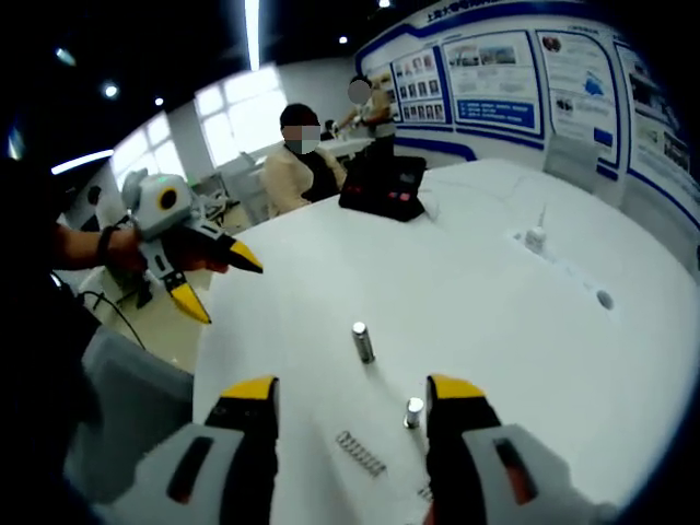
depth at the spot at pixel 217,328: 0.321 metres
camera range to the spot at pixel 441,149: 2.569 metres
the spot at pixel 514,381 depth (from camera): 0.172 metres
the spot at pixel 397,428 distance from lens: 0.172 metres
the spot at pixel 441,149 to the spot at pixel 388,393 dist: 3.137 metres
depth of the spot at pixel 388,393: 0.203 metres
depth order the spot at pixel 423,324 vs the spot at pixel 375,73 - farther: The spot at pixel 375,73
